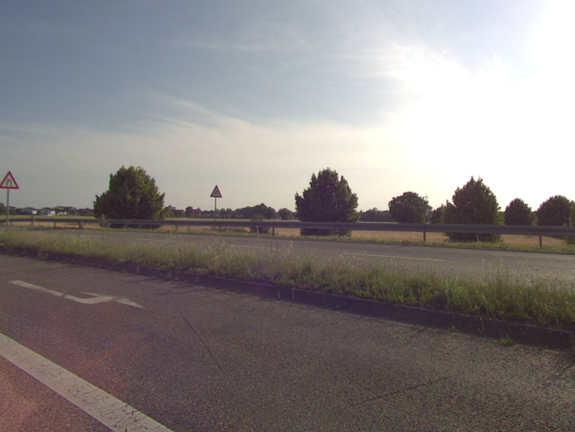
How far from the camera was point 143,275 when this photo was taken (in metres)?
9.43

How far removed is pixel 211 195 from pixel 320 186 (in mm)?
9256

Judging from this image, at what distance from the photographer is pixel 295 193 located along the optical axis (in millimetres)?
31510

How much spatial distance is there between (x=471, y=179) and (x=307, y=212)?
1345 centimetres

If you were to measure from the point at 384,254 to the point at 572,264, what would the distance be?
4.79 m

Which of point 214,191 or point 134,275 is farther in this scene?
point 214,191

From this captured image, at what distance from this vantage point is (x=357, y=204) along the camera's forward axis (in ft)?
103

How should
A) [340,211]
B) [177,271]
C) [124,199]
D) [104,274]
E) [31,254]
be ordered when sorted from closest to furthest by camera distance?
[177,271] → [104,274] → [31,254] → [340,211] → [124,199]

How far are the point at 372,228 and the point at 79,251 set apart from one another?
11117mm

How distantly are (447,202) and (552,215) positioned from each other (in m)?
54.9

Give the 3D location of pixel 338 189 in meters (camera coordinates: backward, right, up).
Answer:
(-30.45, 3.78, 1.92)

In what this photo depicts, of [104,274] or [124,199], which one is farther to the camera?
[124,199]

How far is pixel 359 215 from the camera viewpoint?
102 feet

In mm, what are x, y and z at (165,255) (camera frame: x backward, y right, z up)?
(-9969, -2910, -908)

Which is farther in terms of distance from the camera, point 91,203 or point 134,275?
point 91,203

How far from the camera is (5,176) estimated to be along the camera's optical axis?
57.1 feet

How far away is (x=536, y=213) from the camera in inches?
3072

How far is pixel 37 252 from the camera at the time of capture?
13.7 m

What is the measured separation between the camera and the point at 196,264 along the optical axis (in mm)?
9143

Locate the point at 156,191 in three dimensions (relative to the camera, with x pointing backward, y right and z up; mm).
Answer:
(-37031, -11649, 2142)

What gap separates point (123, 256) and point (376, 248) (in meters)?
8.22

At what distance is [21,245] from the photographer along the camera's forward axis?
14764mm

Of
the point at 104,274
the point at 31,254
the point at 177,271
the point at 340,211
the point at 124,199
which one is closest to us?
the point at 177,271
